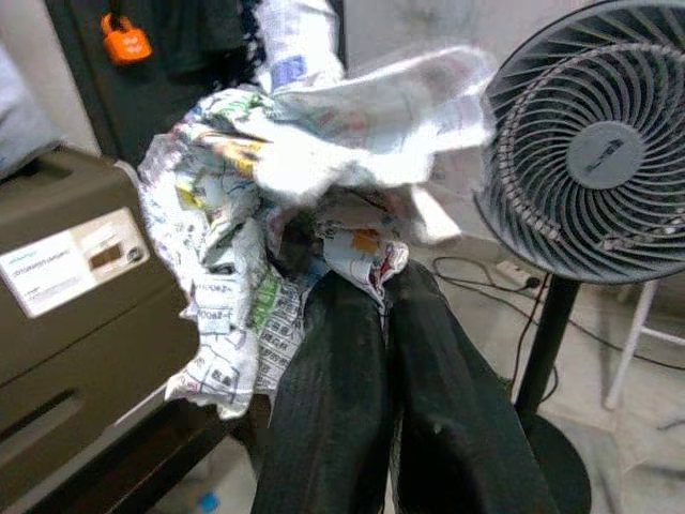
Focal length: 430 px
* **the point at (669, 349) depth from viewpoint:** 101.1 cm
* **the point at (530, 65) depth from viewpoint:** 41.1 cm
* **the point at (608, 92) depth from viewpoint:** 38.7 cm
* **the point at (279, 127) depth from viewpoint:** 7.7 cm
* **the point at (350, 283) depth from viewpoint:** 8.1 cm
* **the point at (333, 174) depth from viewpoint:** 6.7 cm
